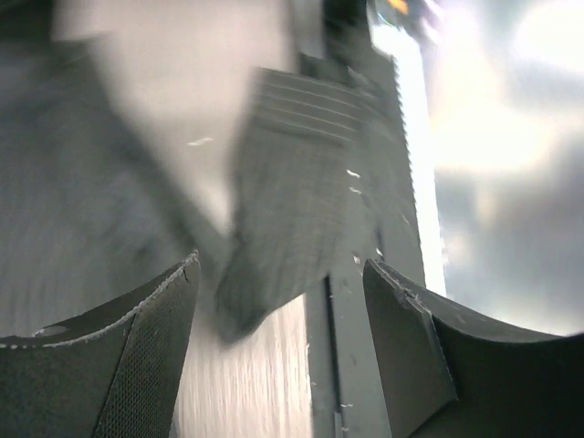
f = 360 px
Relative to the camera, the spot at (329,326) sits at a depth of 35.4 centimeters.
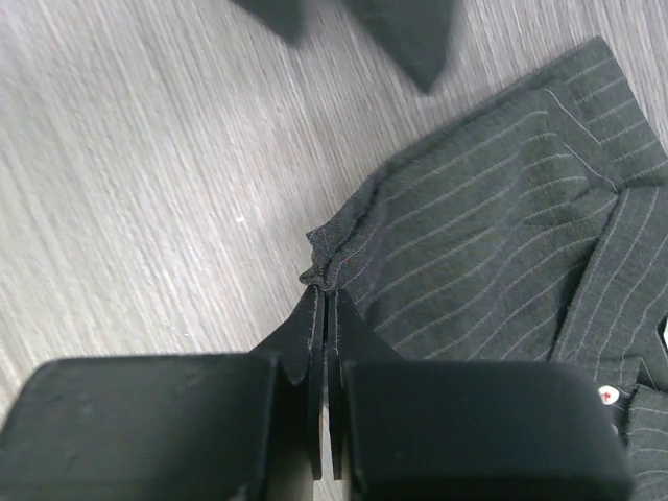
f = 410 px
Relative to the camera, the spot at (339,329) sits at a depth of 10.2 centimeters.
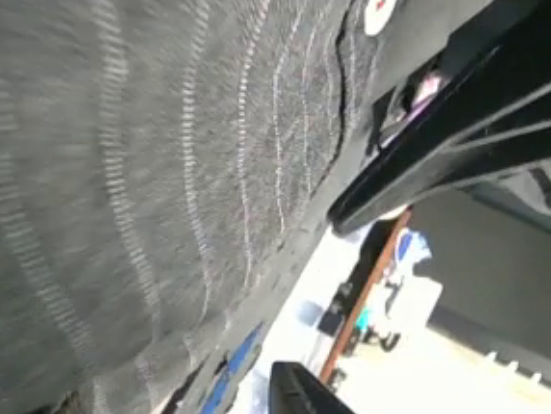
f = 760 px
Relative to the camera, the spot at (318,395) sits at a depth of 11.7 centimeters.
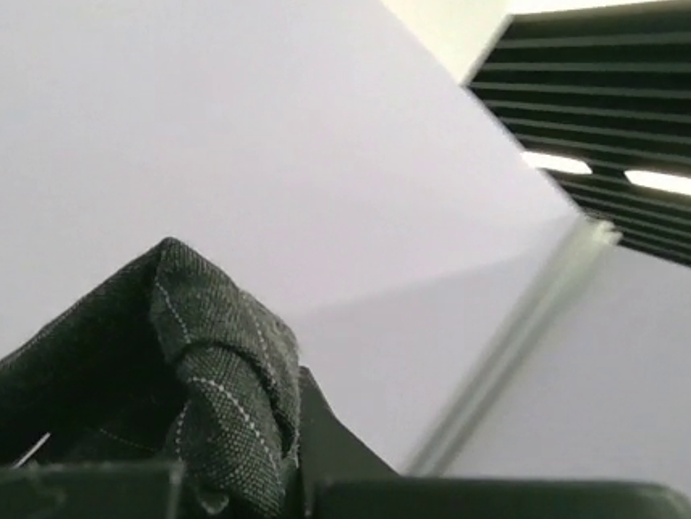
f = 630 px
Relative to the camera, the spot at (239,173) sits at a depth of 52.1 centimeters.
